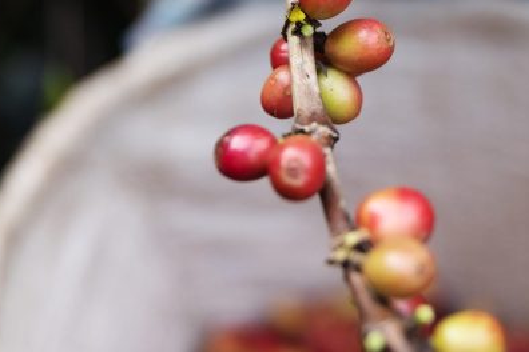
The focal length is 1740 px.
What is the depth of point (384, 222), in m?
0.345
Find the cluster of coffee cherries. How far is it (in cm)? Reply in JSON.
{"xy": [333, 82], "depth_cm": 35.0}
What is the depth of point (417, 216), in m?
0.348
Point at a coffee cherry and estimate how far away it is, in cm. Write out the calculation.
Position in the image: (396, 214)
Edge pixels: (357, 212), (434, 216)
Apparent size = sqrt((434 - 357)^2 + (216 - 212)^2) = 77 px
Real size ≈ 1.6 cm
Distance = focal length * real size / apparent size = 1740 * 1.6 / 77 = 36.2 cm
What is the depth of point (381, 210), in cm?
34.7
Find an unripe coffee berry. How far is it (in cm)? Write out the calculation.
Position in the image: (400, 267)
Edge pixels: (361, 267), (434, 267)
Apparent size = 434 - 361 = 73 px
Real size ≈ 1.4 cm
Distance = focal length * real size / apparent size = 1740 * 1.4 / 73 = 33.4 cm
